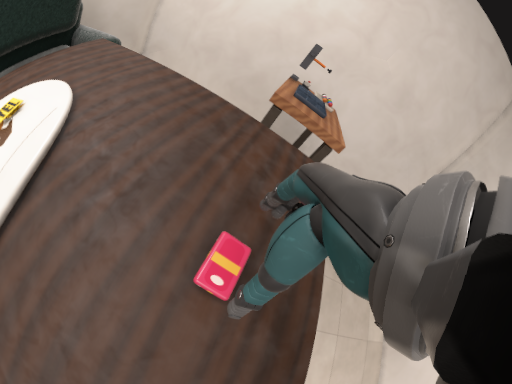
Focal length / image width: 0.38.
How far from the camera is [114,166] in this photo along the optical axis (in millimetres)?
253

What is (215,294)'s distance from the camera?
0.226 meters

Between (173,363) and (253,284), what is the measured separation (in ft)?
0.583

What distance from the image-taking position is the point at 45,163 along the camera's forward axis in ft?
0.577

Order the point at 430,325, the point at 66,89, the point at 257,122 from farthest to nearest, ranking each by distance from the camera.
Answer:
the point at 257,122 > the point at 66,89 > the point at 430,325

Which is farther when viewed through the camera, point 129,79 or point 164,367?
point 129,79

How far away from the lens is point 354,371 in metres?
0.921

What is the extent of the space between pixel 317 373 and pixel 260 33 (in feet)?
9.030

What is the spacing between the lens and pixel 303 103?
84.3cm

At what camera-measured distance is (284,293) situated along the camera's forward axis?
11.29 inches

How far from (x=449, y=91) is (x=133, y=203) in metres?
2.521

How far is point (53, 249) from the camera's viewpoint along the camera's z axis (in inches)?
5.54

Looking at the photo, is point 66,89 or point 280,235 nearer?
point 280,235

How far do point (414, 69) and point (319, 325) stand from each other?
91.71 inches

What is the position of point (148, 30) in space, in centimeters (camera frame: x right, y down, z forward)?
(-127.7, -191.9, 148.2)

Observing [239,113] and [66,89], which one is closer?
[66,89]

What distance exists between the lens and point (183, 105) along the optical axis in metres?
0.426

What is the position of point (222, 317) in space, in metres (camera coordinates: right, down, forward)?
(-0.045, 0.168, 0.219)

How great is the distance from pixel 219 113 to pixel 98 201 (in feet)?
1.221

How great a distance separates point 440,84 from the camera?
3.535ft

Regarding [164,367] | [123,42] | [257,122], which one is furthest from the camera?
[123,42]

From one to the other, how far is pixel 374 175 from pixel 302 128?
1042 millimetres

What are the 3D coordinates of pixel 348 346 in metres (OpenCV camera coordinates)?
(0.722, 1.206, 1.053)
